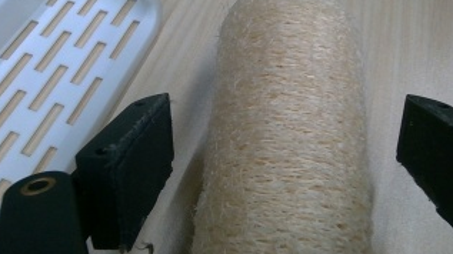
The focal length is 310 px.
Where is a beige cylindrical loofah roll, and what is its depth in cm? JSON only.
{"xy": [285, 204], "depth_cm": 6.6}
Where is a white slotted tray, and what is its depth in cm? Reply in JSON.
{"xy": [53, 43], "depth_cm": 13.9}
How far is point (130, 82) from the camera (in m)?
0.132
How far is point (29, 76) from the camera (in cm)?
13.1
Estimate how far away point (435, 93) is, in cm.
13.2
